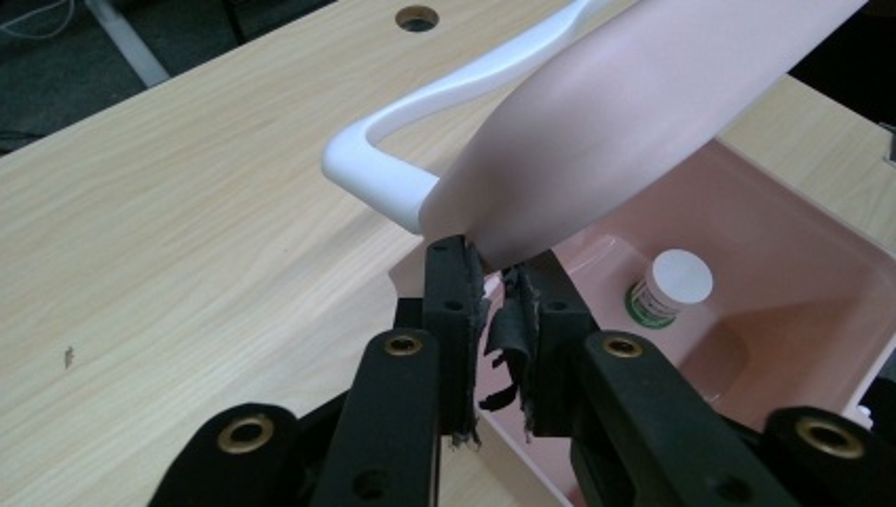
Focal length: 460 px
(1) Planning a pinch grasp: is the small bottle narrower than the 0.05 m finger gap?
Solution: yes
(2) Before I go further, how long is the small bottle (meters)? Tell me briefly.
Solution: Approximately 0.063 m.
